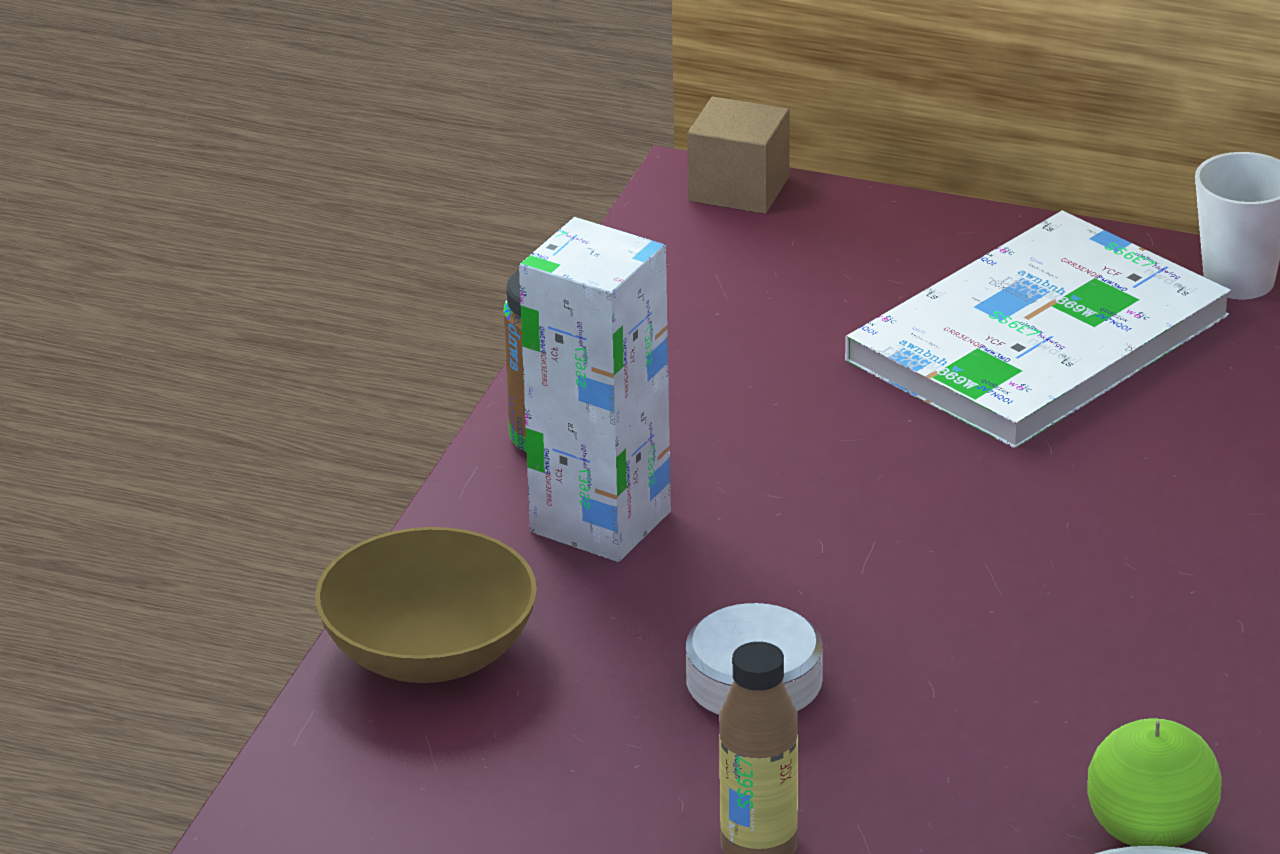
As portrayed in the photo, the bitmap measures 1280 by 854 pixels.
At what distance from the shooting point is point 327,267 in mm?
4472

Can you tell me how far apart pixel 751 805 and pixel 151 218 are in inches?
83.29

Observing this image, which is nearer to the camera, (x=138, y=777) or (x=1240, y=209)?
(x=1240, y=209)

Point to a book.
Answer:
[1037,328]

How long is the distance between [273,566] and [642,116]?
0.881m

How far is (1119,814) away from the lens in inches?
101.13

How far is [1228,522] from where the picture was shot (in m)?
2.877

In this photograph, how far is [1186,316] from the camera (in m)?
3.044

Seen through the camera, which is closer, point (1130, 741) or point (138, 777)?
point (1130, 741)

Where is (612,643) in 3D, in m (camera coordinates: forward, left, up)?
(2.781, 0.017, -0.137)

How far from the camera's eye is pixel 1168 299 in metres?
3.063

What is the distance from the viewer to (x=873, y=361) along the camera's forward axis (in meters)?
3.026

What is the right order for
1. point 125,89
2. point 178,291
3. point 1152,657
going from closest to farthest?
point 1152,657, point 178,291, point 125,89

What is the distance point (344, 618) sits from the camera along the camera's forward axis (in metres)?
2.778

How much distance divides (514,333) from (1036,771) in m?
0.484

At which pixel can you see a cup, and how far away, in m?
[1240,221], 3.054 m

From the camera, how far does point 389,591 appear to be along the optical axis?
9.209 feet

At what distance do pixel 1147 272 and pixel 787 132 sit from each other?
30.2 cm

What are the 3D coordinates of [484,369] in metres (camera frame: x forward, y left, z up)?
(4.311, 0.153, 0.057)
